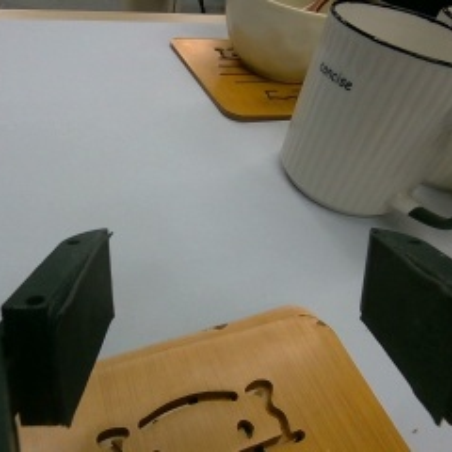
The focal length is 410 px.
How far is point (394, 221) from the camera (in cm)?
25.0
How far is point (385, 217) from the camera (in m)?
0.252
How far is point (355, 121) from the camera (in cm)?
20.6
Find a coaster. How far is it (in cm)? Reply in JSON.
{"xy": [251, 98], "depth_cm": 32.2}
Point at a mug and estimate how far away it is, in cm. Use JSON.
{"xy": [400, 70], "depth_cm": 18.2}
